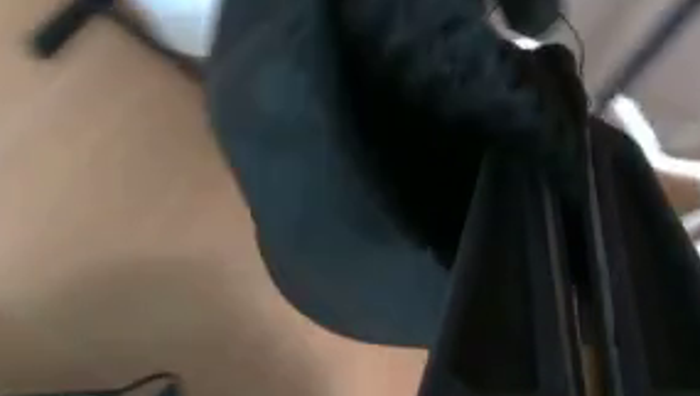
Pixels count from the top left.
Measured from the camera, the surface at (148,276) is 126 centimeters away.
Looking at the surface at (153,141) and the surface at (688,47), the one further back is the surface at (153,141).
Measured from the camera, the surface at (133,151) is 131 centimeters away.
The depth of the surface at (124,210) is 129 centimeters.
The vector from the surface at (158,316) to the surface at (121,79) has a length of 38 centimeters.
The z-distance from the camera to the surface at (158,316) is 124 centimeters.
